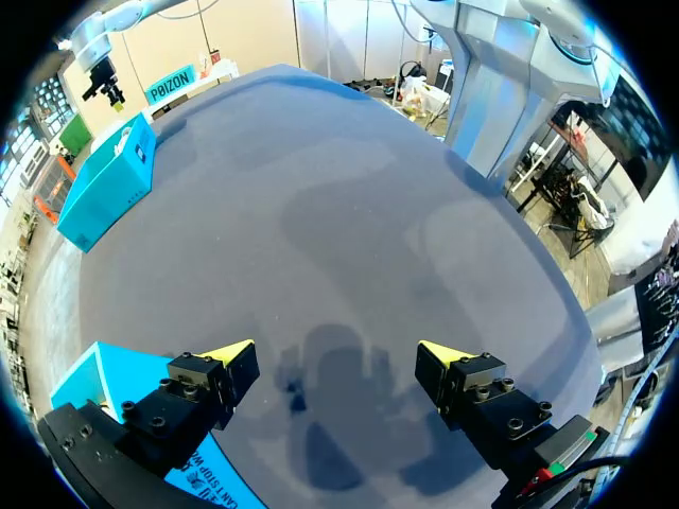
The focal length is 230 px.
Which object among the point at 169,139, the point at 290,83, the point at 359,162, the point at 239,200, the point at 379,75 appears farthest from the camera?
the point at 379,75

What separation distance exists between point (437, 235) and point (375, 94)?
2.563 meters

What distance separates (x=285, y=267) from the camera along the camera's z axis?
0.972 ft

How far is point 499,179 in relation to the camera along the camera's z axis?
670 mm

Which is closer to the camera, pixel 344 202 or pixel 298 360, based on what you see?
pixel 298 360

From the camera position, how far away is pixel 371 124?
0.449m

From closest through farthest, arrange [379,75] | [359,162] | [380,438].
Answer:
[380,438] → [359,162] → [379,75]

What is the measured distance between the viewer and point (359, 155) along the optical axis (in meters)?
0.395

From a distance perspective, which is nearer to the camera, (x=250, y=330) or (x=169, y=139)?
(x=250, y=330)

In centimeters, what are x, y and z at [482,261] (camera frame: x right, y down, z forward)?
(22.4, 0.3, 29.6)

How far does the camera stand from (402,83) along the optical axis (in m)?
1.846

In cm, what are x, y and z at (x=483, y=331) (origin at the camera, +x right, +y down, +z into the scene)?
(20.1, 9.9, 25.1)

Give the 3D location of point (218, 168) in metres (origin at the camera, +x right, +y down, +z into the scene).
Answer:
(-0.252, -0.193, 0.397)

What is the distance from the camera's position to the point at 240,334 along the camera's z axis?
0.839 ft

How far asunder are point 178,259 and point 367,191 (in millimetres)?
334

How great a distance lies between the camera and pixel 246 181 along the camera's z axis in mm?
372

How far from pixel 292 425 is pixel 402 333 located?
0.578 ft

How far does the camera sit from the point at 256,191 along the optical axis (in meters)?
0.359

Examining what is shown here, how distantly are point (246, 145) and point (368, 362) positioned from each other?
48.1cm

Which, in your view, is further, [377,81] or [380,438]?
[377,81]

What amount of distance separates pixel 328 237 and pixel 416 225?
134 mm

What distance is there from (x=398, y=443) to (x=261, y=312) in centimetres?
24.0

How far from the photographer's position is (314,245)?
12.21 inches
